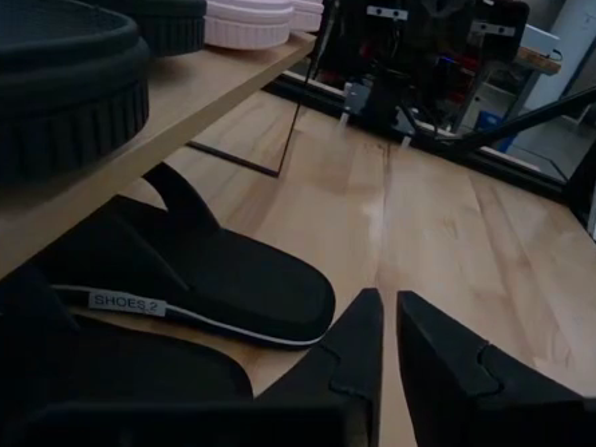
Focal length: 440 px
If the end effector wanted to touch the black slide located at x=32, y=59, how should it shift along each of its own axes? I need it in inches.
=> 2.5 inches to the left, 2.3 inches up and 0.7 inches back
